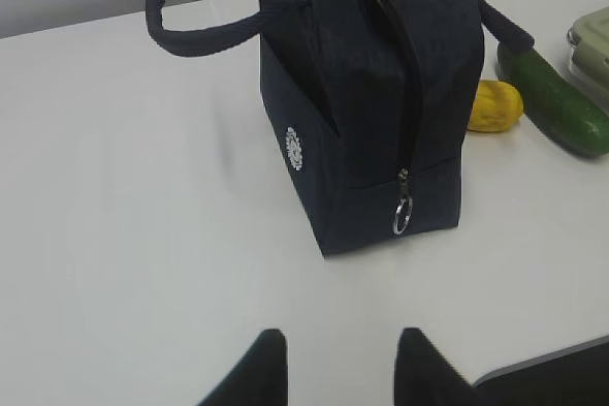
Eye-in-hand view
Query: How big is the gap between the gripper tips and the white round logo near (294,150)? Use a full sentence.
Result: Measured from the fingertips, the white round logo near (294,150) is 11.9 in away.
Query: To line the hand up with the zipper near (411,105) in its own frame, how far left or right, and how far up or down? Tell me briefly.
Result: It's 1.8 in right and 1.3 in up.
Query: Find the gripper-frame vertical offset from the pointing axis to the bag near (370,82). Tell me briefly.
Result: Shift 1.9 in up.
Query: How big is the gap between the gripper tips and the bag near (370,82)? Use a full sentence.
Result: Measured from the fingertips, the bag near (370,82) is 8.4 in away.
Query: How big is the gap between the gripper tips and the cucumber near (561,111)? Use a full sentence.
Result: Measured from the fingertips, the cucumber near (561,111) is 17.0 in away.
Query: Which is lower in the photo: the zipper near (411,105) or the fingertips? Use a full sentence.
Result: The fingertips are lower in the photo.
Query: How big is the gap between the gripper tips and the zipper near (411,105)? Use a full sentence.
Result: Measured from the fingertips, the zipper near (411,105) is 8.8 in away.
